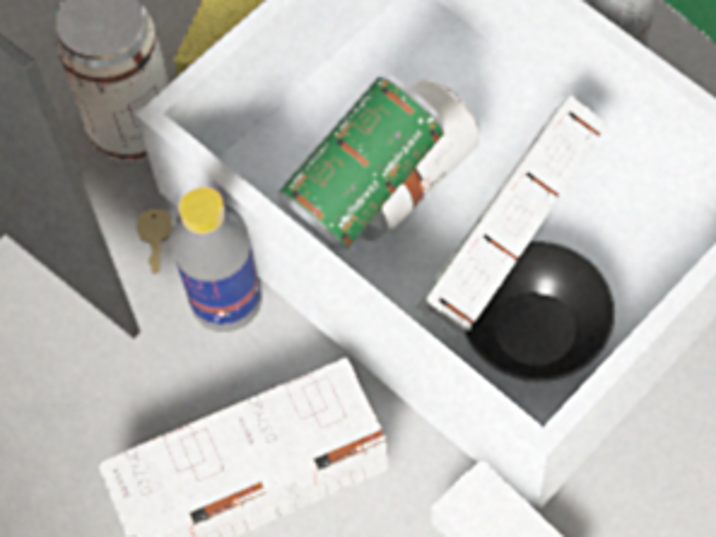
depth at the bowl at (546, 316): 1.32 meters.
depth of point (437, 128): 1.25 meters.
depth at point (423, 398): 1.26 meters.
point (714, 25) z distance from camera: 1.91 meters.
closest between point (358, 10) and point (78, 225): Point (78, 225).
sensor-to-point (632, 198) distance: 1.36 meters.
